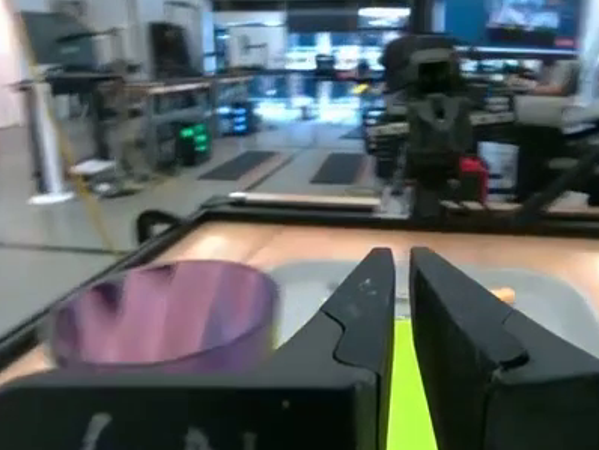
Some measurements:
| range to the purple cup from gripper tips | 170 mm |
